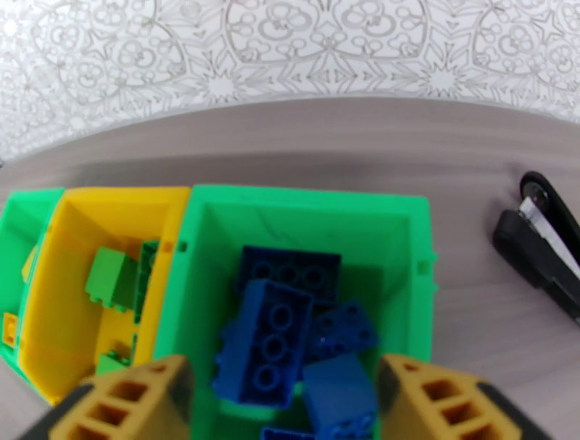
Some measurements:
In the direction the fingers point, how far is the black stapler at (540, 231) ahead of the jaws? Roughly 8.4 cm.
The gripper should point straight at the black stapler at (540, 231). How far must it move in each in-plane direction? Right 18.6 cm, then up 0.4 cm.
